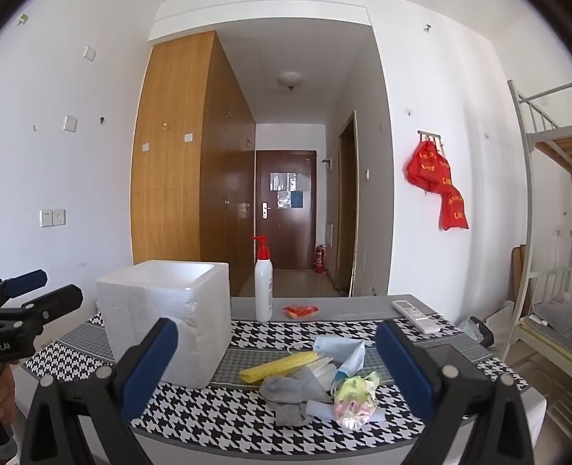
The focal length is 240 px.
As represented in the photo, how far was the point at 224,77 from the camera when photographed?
6.075ft

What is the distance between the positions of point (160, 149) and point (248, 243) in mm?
2172

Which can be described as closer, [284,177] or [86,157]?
[86,157]

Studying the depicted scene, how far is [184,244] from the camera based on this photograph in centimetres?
154.3

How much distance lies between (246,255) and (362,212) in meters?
1.831

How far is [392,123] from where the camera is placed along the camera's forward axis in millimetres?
1356

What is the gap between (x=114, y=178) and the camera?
1302 millimetres

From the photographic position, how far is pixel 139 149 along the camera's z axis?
148.0 cm

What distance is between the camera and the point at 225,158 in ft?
7.055

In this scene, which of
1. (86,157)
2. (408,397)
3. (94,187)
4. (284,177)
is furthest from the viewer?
(284,177)

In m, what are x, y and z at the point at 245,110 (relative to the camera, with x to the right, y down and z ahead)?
(-0.525, -1.658, 2.920)

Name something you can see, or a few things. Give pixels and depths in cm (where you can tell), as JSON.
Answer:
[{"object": "phone", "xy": [451, 351], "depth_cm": 33.3}, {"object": "small packet", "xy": [300, 310], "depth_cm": 54.7}, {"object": "bunk bed", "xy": [557, 141]}]

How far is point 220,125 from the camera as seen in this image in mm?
1895

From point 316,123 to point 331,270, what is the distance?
8.151 ft

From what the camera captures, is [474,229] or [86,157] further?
[474,229]

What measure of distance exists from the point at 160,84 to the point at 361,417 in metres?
2.138

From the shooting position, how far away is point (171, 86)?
1.435 metres

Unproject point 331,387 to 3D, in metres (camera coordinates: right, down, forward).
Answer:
(0.067, 0.215, 0.282)
